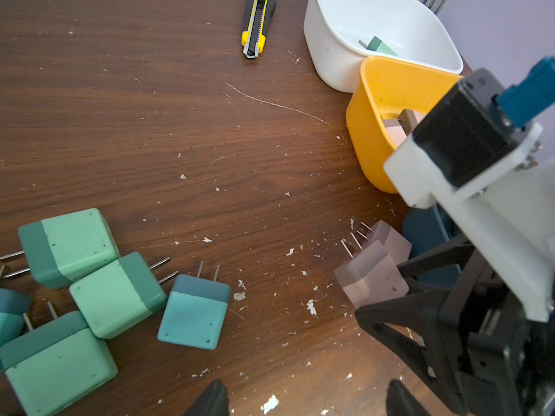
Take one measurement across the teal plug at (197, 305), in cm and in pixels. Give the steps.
Real size ≈ 4.1 cm
Endpoints: (169, 297), (225, 313)
Size in pixels = √((225 − 169)² + (313 − 297)²) = 58 px
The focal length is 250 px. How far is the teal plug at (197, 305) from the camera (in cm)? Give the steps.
Distance from the camera = focal length × real size ÷ size in pixels = 250 × 4.1 ÷ 58 = 17.7 cm
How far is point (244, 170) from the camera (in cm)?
26.9
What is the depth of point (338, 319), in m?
0.24
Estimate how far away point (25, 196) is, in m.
0.20
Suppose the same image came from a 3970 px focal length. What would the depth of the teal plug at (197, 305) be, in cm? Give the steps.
Distance from the camera = focal length × real size ÷ size in pixels = 3970 × 4.1 ÷ 58 = 280.6 cm
